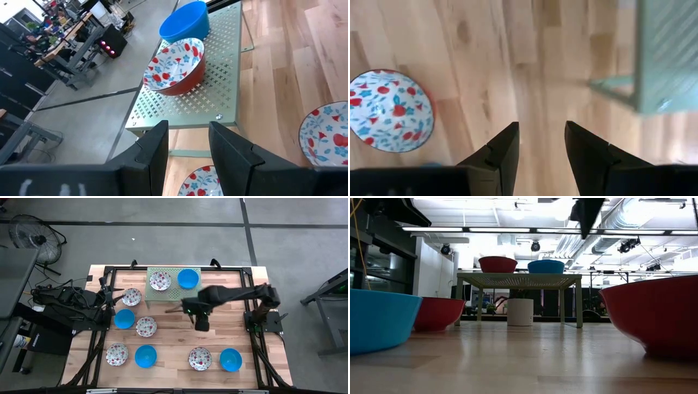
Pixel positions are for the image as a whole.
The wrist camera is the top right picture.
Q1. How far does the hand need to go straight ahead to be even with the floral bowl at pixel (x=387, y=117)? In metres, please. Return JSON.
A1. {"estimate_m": 0.156}

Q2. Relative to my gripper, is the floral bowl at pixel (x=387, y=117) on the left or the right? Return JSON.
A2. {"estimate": "left"}

